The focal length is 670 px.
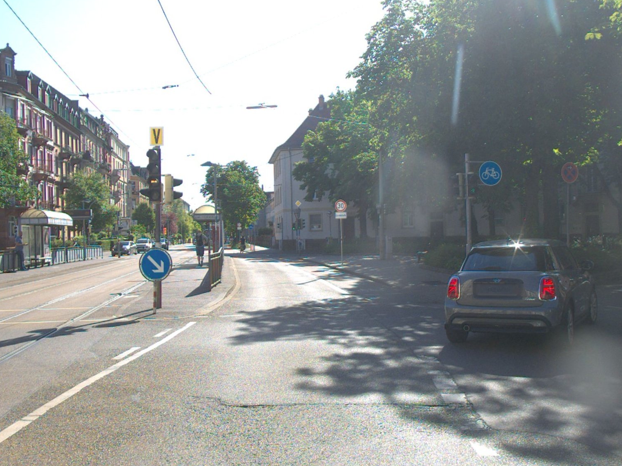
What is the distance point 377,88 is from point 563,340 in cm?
1452

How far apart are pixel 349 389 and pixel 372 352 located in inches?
79.2

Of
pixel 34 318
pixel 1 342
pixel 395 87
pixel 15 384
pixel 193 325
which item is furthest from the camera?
pixel 395 87

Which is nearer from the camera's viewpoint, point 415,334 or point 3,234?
point 415,334

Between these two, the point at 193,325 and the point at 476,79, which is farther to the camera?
the point at 476,79

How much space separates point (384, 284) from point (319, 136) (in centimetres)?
4422

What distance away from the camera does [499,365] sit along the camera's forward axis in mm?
7995

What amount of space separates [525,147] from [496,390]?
16661 mm

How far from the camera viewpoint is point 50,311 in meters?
14.1

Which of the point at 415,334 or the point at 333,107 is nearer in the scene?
the point at 415,334

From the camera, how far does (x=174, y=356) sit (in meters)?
8.59

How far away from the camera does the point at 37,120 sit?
72.5 metres

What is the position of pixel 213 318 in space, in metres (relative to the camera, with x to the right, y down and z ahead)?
(-1.85, 1.56, 12.73)

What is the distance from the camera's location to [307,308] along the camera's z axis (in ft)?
47.2

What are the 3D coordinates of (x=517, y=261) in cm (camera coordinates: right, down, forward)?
(274, 36, 886)

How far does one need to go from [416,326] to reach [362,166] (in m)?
34.8

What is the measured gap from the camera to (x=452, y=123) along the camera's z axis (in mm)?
25643

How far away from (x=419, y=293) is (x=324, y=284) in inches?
159

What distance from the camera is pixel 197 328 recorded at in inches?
448

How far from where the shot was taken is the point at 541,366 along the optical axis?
25.6 feet

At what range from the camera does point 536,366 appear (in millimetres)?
7860

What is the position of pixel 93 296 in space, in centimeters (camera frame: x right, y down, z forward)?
(-576, 160, 1765)

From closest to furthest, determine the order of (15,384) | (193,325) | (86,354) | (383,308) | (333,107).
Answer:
(15,384) < (86,354) < (193,325) < (383,308) < (333,107)
